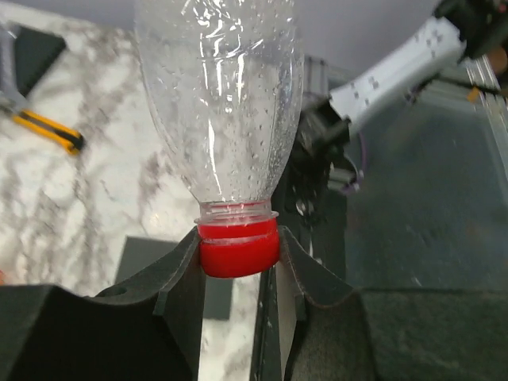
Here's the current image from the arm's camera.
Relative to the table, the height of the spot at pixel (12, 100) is 3.1 cm.
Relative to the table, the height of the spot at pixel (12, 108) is 2.1 cm.
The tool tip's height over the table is 33.0 cm.
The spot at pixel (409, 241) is 0.0 cm above the table.
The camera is 46.9 cm above the table.
